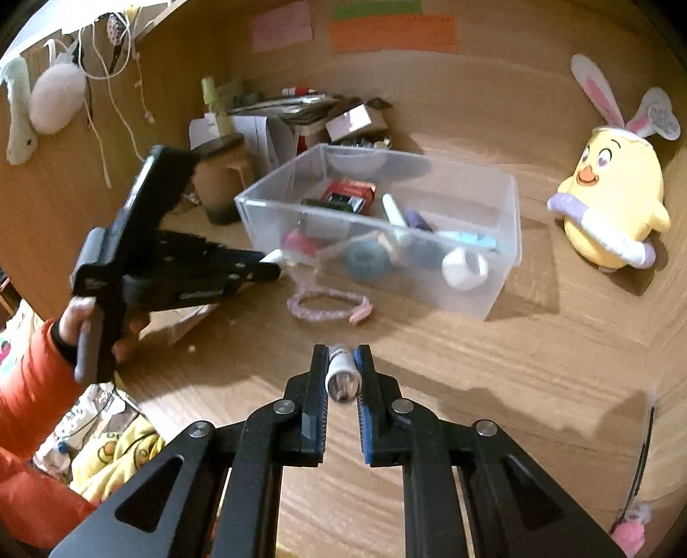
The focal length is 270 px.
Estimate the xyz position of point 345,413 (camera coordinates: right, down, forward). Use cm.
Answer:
(0.2, 9.2, 17.2)

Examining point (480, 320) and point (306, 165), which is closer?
point (480, 320)

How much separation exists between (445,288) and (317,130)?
12.51 inches

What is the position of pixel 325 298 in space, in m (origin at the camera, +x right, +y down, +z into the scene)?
(-0.016, 0.018, 0.250)

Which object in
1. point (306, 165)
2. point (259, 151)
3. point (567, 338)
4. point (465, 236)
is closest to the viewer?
point (567, 338)

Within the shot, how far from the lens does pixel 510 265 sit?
0.16 meters

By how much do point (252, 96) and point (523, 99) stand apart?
48.9cm

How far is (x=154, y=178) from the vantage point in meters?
0.12

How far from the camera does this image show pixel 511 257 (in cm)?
15.9

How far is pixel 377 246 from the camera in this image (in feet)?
0.70

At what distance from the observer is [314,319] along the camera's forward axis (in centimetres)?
23.3

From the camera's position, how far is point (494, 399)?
0.16m

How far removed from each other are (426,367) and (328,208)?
0.18 m

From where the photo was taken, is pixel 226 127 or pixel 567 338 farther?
pixel 226 127

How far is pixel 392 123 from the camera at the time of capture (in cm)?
39.7

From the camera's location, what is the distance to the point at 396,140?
41.4 centimetres

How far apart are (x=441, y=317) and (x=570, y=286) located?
168 millimetres
